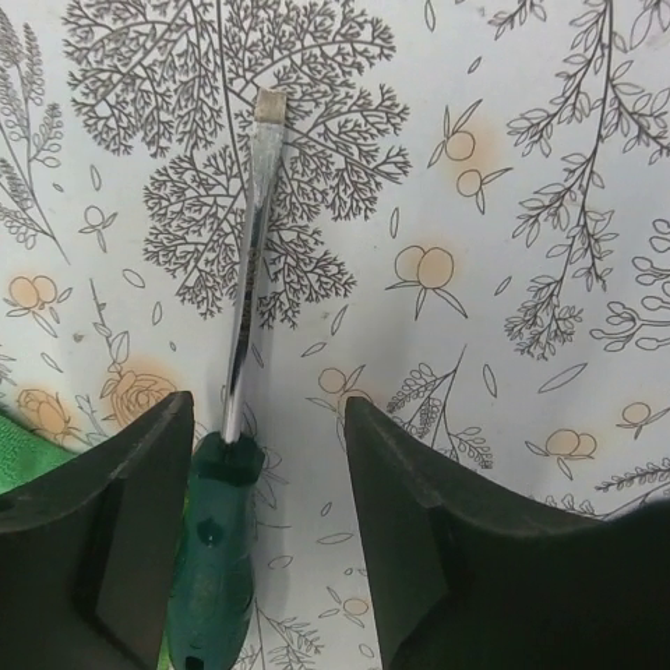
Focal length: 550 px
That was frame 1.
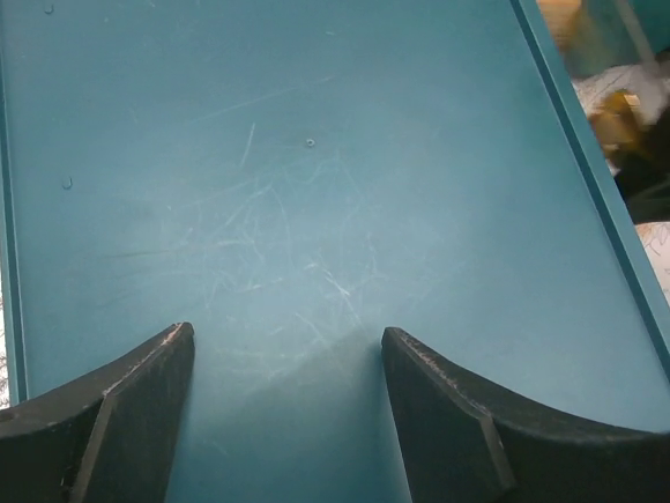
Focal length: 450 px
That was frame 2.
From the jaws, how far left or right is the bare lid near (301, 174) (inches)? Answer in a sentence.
Compared with the fingertips, the bare lid near (301, 174) sits off to the side by 0.2 inches to the right.
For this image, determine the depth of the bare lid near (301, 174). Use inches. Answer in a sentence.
The bare lid near (301, 174) has a depth from the camera of 6.7 inches.
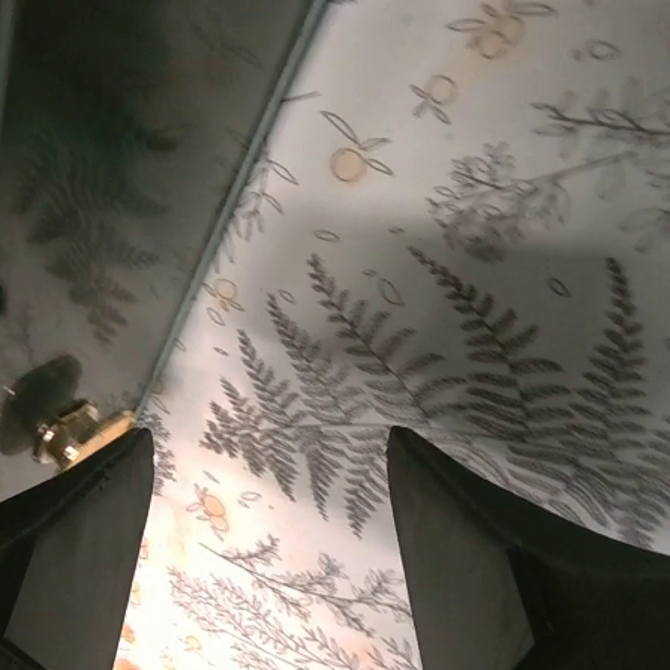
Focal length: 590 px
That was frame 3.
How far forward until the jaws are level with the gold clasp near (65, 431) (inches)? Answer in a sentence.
Moving straight along its axis, the tool tip reaches the level of the gold clasp near (65, 431) after 0.5 inches.
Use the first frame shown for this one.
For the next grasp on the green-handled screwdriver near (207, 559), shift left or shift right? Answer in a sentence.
With the gripper as reference, the green-handled screwdriver near (207, 559) sits to the left.
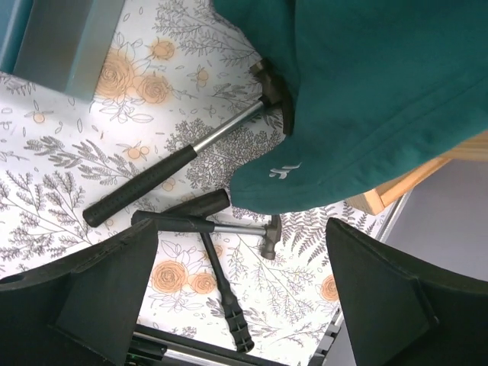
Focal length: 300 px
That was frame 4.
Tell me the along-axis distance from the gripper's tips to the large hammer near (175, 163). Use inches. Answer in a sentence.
The axial distance from the jaws to the large hammer near (175, 163) is 5.1 inches.
